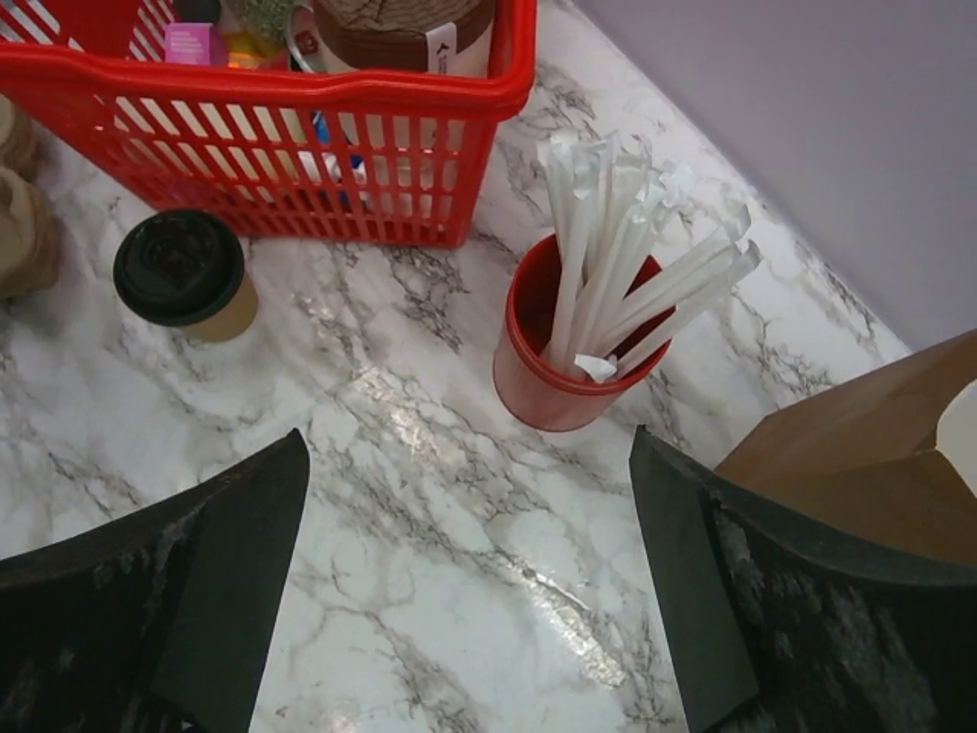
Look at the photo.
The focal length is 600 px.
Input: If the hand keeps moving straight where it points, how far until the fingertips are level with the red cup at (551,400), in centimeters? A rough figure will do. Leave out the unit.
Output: 17
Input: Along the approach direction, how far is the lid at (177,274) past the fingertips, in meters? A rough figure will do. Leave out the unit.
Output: 0.24
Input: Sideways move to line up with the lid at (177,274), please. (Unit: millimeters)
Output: 210 to the left
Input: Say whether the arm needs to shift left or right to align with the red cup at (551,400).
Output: right
